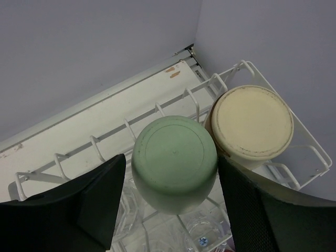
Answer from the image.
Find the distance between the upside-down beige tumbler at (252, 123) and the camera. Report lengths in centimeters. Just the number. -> 16.5
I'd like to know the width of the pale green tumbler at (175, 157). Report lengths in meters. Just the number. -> 0.056
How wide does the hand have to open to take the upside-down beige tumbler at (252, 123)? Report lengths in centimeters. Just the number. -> 6.4
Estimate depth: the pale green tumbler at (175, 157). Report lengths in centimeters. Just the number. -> 13.3
